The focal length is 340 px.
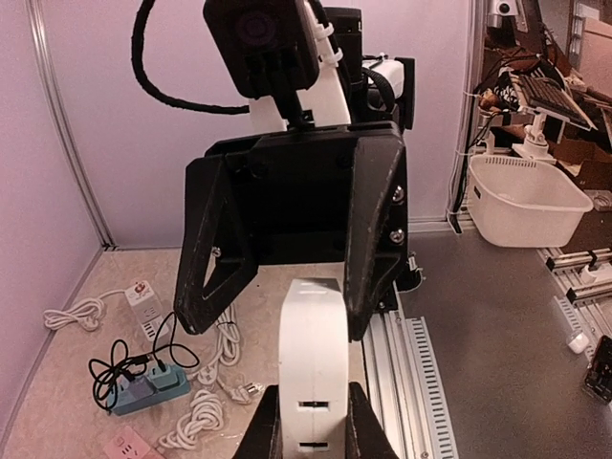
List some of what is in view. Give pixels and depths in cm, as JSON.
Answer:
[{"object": "white socket strip", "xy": [142, 299], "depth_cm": 59.5}, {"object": "block", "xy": [311, 355], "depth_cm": 8.0}, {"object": "white plug", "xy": [246, 390], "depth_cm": 51.6}]

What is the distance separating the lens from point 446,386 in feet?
1.662

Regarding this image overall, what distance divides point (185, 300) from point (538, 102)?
778 millimetres

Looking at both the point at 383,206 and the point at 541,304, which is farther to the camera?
the point at 541,304

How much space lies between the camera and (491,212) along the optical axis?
0.742 m

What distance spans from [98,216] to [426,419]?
0.985 meters

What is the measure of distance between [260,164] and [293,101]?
1.28 inches

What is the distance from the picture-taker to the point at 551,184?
844mm

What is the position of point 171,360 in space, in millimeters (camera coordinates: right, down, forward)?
(-261, 252, 584)

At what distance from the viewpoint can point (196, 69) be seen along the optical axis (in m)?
0.666

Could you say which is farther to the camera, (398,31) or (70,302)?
(70,302)

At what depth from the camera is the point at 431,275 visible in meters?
0.727

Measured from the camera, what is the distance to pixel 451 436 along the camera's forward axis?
1.418ft

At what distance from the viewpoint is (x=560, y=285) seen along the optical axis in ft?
2.133

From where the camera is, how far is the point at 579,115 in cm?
54.0

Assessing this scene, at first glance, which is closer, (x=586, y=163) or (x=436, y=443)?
(x=436, y=443)

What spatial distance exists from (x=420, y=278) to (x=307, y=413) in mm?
694

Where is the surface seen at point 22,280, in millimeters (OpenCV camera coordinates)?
(-646, 115, 571)
